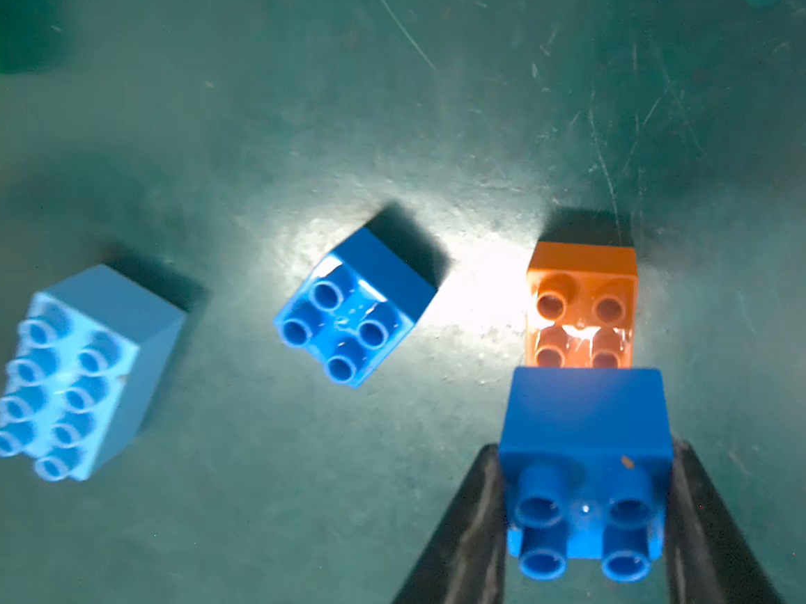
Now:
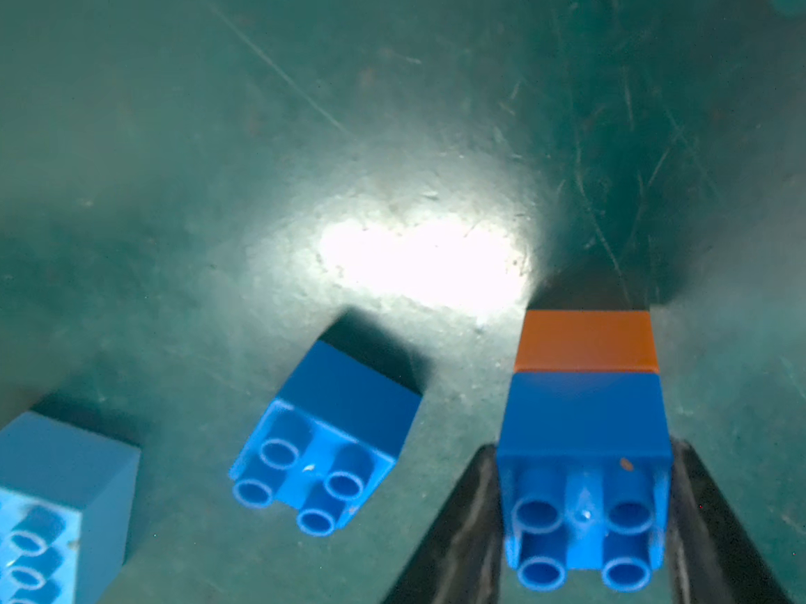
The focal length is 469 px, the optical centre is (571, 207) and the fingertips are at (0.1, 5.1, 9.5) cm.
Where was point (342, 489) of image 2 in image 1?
[369, 338]
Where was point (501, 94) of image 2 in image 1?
[541, 38]
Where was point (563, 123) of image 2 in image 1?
[585, 67]
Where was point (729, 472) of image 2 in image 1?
[686, 402]
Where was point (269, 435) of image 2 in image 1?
[320, 279]
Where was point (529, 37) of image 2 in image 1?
out of view
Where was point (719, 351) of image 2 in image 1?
[686, 279]
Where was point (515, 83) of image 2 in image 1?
[553, 31]
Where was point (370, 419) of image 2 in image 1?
[398, 291]
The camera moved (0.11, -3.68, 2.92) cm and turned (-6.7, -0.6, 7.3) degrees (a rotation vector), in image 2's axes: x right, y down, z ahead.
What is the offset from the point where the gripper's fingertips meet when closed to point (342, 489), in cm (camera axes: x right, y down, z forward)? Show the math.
Same point in image 1: (369, 338)
Lens distortion: small
Corrected for the turn = (369, 338) rotated by (6.7, 0.6, -7.3) degrees = (395, 303)
Disparity in y = 303 - 489 = -186 px
Pixels from centre = 303 - 207 = 96 px
Depth = (focal length * move down - pixels from centre * move ahead) / disparity = (469 * (-3.68) - 96 * 2.92) / (-186) = (-1725.92 - 280.32) / (-186) = -2006.24 / (-186) = 10.8 cm
Right of the camera: about -5.3 cm
Down from the camera: about 6.1 cm
From the fingertips = (right, down, depth) - fingertips = (-5.3, 6.1, 10.8) - (0.1, 5.1, 9.5) = (-5.4, 1.0, 1.3) cm
Is that point where the fingertips would close? no
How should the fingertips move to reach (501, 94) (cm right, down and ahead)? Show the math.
Same point in image 1: (541, 38)
Lens distortion: small, but non-square pixels can throw off triangulation
Estimated depth: about 10.0 cm
Right of the camera = (x - centre x) * depth / focal length = (501 - 571) * 10.0 / 469 = -1.5 cm
Down from the camera = (y - centre y) * depth / focal length = (94 - 207) * 10.0 / 469 = -2.4 cm
From the fingertips = (right, down, depth) - fingertips = (-1.5, -2.4, 10.0) - (0.1, 5.1, 9.5) = (-1.6, -7.5, 0.5) cm
Is that point where the fingertips would close? no
